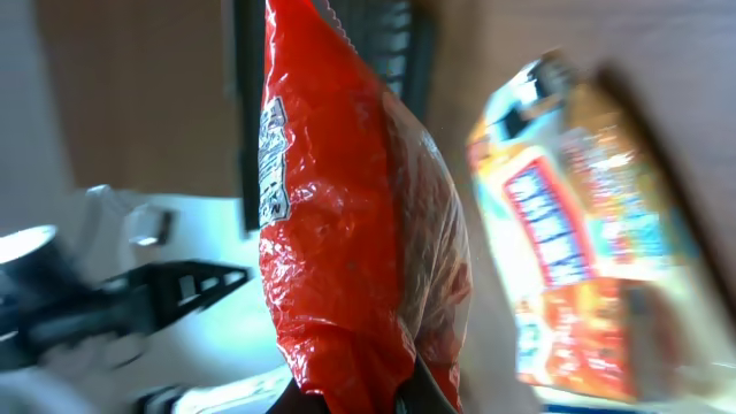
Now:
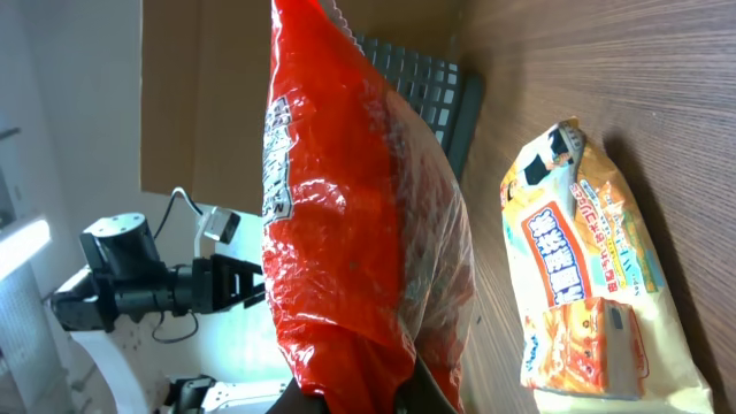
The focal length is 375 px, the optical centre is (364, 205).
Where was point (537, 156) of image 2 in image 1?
[517, 103]
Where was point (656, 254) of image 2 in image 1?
[683, 214]
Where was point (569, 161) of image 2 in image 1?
[558, 105]
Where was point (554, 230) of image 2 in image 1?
[543, 192]
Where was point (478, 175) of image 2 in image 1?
[441, 129]
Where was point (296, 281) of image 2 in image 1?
moved
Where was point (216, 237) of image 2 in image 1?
[150, 240]
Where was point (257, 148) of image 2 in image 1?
[194, 123]
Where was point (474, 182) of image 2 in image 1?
[437, 137]
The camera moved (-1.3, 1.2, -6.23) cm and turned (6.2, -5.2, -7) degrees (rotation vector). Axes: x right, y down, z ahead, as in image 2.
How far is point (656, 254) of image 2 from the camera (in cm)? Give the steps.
In image 1: (683, 214)
Lens distortion: small
Without the rotation = (683, 214) rotated by (-6.2, 5.2, 7) degrees = (746, 303)
Shift in x = 746 − 656 = 90 px
Pixels from centre = 746 − 364 = 382 px
Depth = (focal length × move right − pixels from centre × move ahead) ÷ shift = (375 × (-1.3) − 382 × (-6.23)) ÷ 90 = (-487.5 − (-2379.86)) ÷ 90 = 1892.36 ÷ 90 = 21.0 cm
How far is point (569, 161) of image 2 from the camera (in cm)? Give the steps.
In image 1: (558, 105)
Lens distortion: small
Without the rotation = (558, 105) rotated by (-6.2, 5.2, 7) degrees = (608, 170)
Shift in x = 608 − 569 = 39 px
Pixels from centre = 608 − 364 = 244 px
Depth = (focal length × move right − pixels from centre × move ahead) ÷ shift = (375 × (-1.3) − 244 × (-6.23)) ÷ 39 = (-487.5 − (-1520.12)) ÷ 39 = 1032.62 ÷ 39 = 26.5 cm
